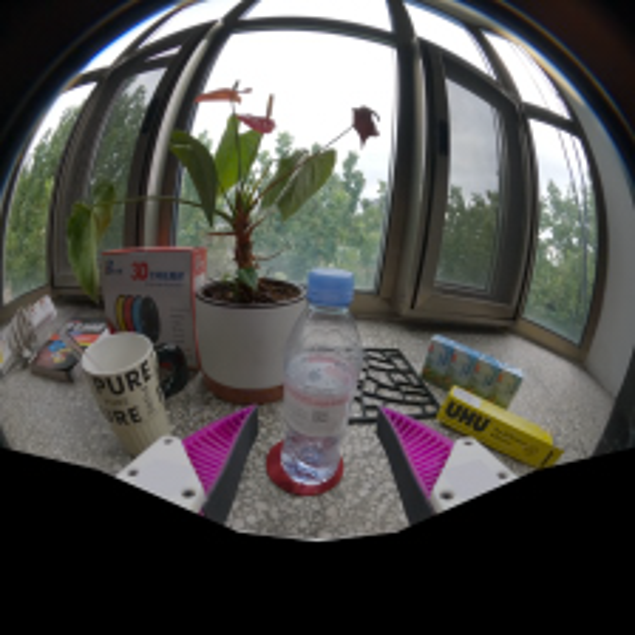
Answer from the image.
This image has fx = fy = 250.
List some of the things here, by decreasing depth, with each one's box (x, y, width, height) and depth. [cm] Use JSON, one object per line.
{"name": "black lattice trivet", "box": [349, 349, 90, 76], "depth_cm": 44.8}
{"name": "blue tissue pack", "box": [422, 335, 100, 73], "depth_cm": 41.1}
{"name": "white cardboard box", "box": [102, 247, 105, 122], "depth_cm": 33.3}
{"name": "white flower pot", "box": [196, 286, 110, 119], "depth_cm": 30.1}
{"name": "potted plant", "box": [68, 85, 309, 318], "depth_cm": 28.6}
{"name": "red round coaster", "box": [266, 442, 77, 54], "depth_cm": 24.8}
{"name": "clear plastic water bottle", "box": [281, 269, 82, 216], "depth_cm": 16.0}

